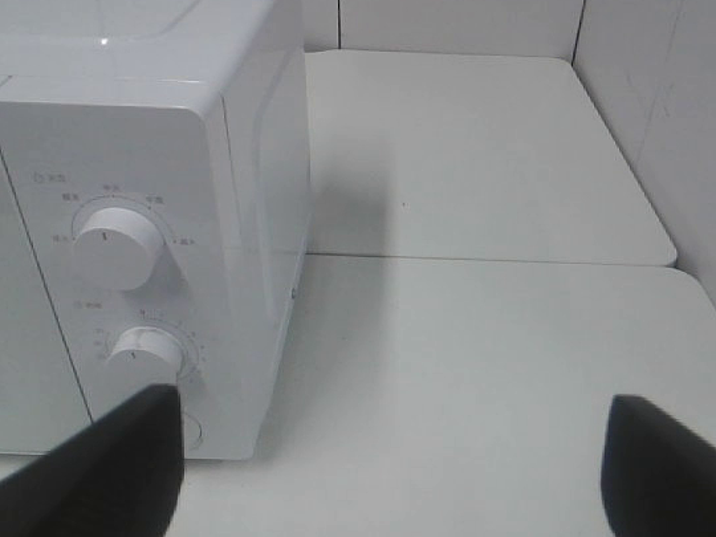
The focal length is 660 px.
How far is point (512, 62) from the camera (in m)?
1.048
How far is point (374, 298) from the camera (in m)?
0.571
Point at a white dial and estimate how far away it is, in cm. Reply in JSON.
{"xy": [118, 244], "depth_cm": 30.3}
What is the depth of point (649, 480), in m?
0.100
